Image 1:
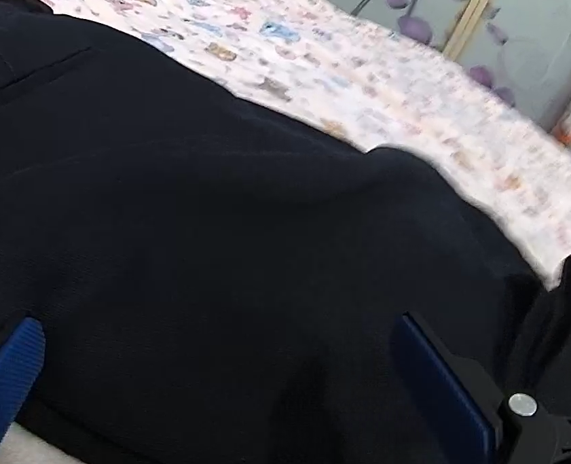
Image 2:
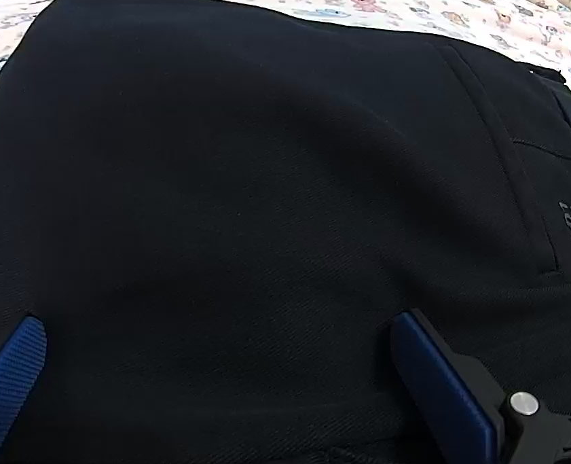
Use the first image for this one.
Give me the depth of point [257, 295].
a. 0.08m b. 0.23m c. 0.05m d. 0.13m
d.
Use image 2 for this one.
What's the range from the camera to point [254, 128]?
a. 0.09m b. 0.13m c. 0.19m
b.
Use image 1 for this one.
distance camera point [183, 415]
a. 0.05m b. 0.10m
b.
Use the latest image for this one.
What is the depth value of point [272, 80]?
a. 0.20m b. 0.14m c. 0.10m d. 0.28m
b.
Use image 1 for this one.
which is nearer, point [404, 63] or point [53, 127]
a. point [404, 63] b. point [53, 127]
b.
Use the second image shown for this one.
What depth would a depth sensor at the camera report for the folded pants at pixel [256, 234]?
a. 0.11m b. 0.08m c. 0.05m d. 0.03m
a.
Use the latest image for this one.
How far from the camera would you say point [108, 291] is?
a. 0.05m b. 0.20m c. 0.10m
c.
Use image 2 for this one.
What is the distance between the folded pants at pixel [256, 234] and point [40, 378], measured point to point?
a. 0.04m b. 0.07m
b.
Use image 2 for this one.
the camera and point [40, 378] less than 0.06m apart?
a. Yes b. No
b.
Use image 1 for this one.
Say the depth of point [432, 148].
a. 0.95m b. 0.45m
b.
